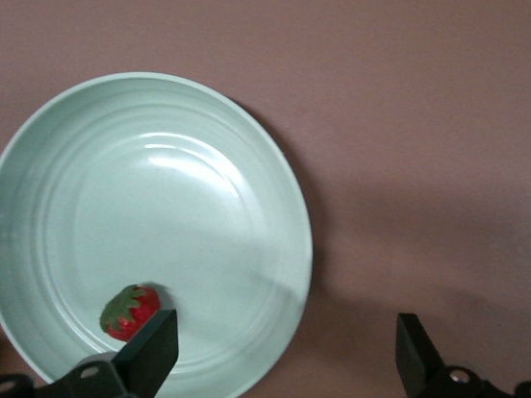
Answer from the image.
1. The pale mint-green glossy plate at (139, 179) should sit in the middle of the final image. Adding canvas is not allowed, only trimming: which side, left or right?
Right
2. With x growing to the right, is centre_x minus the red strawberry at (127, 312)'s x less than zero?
No
